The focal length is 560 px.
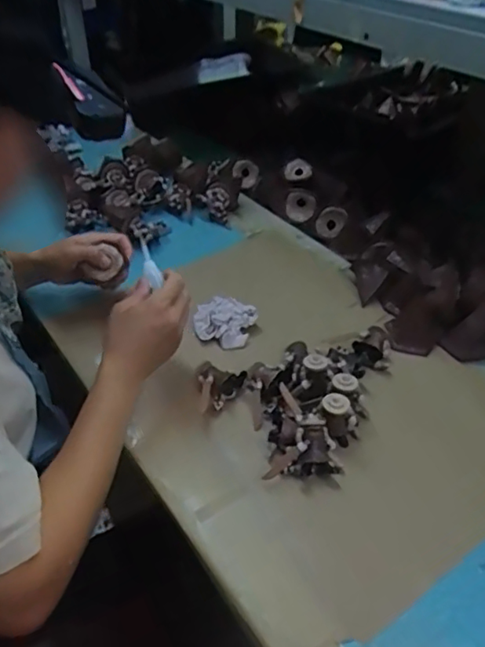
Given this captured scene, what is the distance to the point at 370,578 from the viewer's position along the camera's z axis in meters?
0.494

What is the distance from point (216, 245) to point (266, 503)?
477 mm

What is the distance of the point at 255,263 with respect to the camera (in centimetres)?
85.1

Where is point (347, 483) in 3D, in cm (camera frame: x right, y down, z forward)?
(10.6, 16.2, 56.6)

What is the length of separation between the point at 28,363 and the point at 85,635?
1.715ft

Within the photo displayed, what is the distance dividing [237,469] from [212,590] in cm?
44.7

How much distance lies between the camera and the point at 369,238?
2.864 ft

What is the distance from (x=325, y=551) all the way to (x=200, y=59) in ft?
4.537

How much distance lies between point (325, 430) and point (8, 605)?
32.3 cm

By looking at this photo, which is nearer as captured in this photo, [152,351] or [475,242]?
[152,351]

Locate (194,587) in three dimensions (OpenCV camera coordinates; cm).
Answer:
(-7.9, 43.1, 91.0)

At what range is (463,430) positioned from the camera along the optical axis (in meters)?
0.626

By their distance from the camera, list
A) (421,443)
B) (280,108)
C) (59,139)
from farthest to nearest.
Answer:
(280,108) > (59,139) > (421,443)

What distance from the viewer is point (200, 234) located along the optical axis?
3.034 feet

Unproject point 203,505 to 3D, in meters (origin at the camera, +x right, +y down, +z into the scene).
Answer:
(-0.038, 0.177, 0.542)

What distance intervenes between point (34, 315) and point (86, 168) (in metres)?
0.362

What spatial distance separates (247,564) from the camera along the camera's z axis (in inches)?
19.63

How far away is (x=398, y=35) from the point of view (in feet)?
2.273

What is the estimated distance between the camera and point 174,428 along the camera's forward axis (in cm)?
60.6

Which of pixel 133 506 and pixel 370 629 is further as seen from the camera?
pixel 133 506

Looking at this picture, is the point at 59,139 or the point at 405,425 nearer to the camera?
the point at 405,425

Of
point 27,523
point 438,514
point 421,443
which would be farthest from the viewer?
point 421,443

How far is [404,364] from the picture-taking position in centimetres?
69.4
